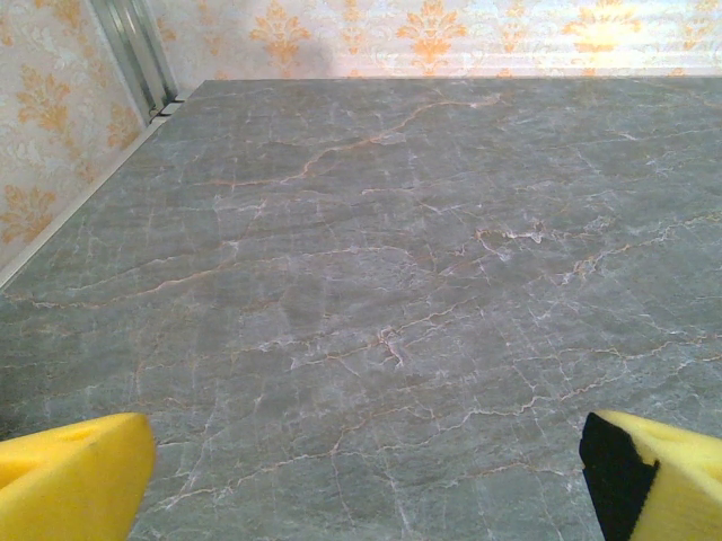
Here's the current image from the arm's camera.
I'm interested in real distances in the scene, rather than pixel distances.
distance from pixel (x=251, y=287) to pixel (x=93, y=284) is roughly 9.4 centimetres
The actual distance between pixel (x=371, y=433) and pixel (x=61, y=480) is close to 12.3 centimetres.
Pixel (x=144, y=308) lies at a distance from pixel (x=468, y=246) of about 17.9 centimetres.
